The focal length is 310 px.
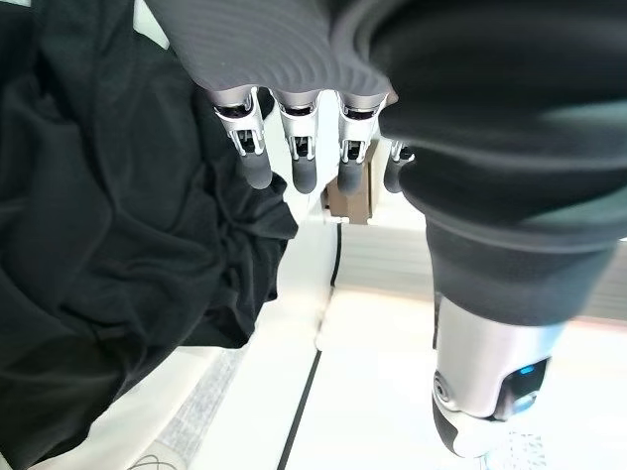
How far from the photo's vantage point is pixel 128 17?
0.810ft

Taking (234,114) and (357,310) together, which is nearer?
(234,114)

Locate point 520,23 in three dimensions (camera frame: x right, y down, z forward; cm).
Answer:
(2.7, -2.7, 4.2)

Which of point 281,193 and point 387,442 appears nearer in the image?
point 281,193

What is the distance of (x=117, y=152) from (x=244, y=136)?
0.14m

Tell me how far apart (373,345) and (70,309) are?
2.18m

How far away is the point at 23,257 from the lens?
0.22 metres

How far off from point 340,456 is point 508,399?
2.19 meters

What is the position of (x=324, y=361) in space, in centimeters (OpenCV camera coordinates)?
(9.2, 96.6, 230.4)

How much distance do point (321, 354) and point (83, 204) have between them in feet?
7.67

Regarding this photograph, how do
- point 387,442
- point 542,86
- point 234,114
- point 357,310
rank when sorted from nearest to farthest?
point 542,86 < point 234,114 < point 387,442 < point 357,310

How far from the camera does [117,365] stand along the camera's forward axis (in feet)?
0.88

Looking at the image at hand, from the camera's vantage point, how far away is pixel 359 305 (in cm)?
247.9

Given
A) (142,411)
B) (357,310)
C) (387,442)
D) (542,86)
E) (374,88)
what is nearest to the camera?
(542,86)

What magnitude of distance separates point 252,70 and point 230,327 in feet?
1.15

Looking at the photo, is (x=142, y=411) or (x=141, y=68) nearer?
(x=141, y=68)

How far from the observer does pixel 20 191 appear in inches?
8.18

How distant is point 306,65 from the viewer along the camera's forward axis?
7.6cm

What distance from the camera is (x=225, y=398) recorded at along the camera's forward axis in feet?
4.03

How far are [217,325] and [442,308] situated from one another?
1.154 feet

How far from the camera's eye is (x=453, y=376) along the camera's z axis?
6.9 cm

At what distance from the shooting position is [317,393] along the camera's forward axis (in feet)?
7.00

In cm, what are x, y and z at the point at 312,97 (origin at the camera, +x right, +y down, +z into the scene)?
(0.0, -4.5, 10.8)
